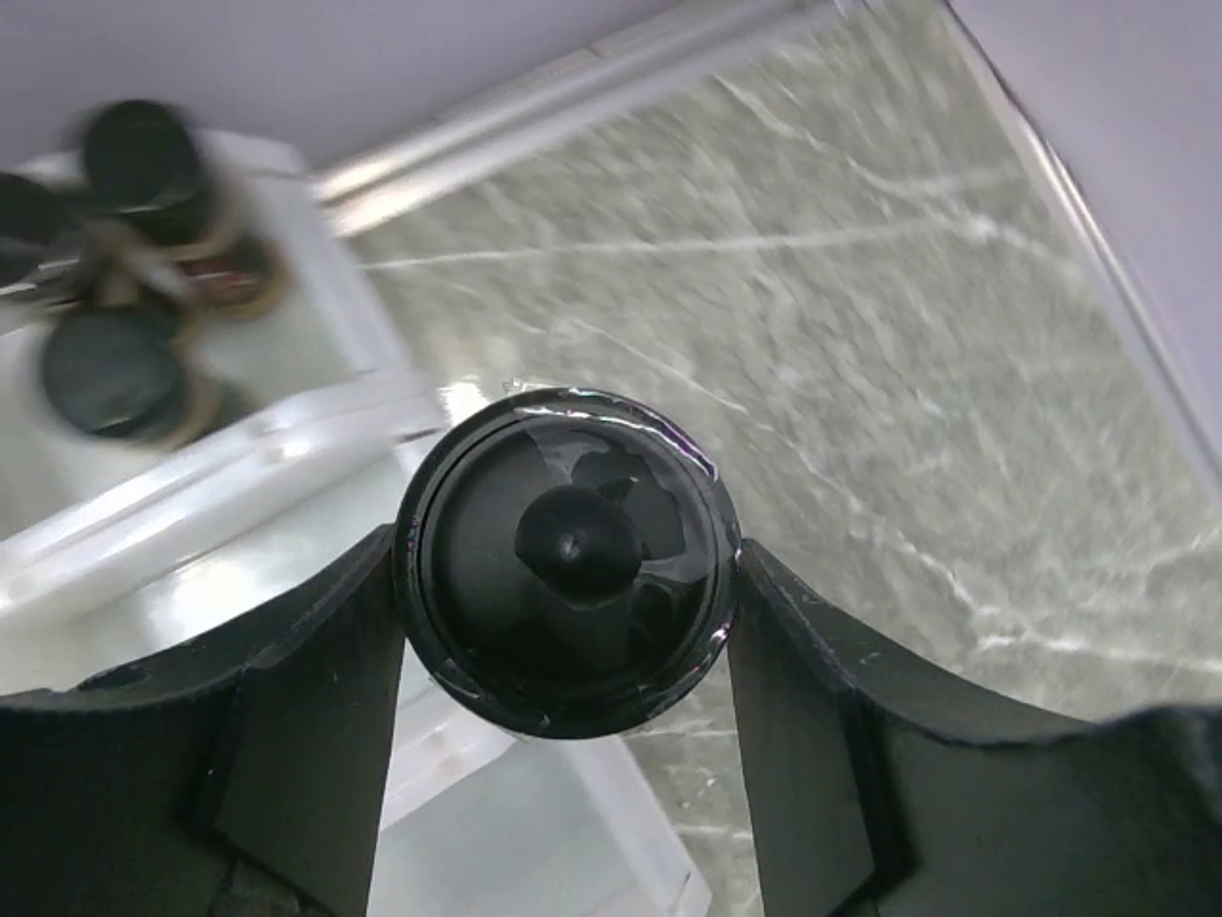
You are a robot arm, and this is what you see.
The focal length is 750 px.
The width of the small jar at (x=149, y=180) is 31 mm.
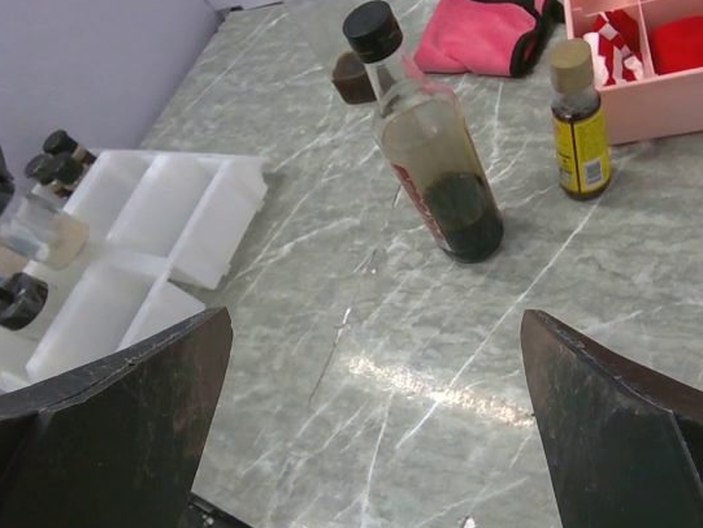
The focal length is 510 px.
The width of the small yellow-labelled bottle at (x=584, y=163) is 36 mm.
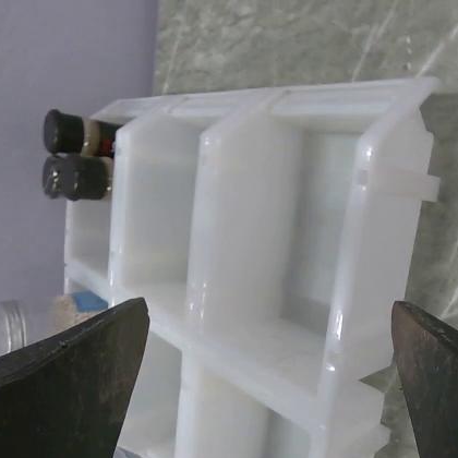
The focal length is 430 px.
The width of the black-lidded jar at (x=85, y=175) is 44 mm.
